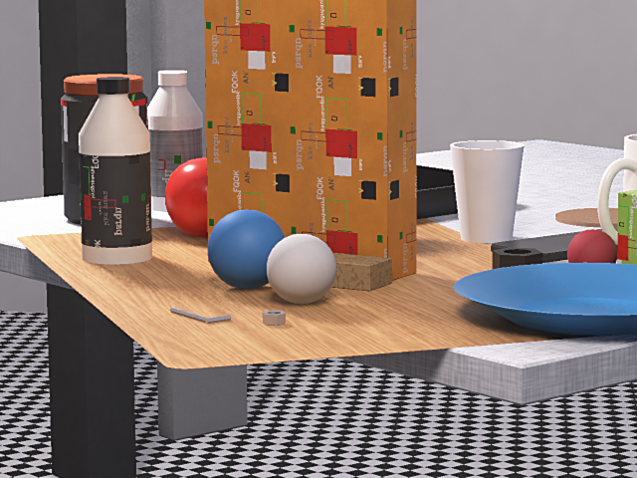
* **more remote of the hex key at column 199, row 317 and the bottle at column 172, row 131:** The bottle.
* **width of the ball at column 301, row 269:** 0.06 m.
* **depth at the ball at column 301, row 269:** 1.74 m.
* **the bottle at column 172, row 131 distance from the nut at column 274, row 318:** 0.59 m.
